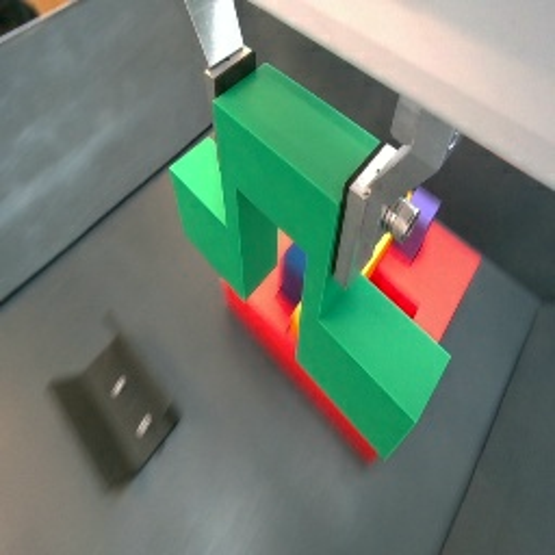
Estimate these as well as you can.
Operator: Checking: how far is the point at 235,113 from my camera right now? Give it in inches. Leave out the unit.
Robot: 5
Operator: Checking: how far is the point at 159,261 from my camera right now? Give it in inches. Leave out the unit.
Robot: 19
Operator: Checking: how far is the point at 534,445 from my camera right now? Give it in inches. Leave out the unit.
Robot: 14
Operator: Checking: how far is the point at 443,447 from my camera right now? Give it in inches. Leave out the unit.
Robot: 15
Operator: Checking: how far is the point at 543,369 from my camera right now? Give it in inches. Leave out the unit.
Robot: 15
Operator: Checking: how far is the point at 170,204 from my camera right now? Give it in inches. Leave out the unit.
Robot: 21
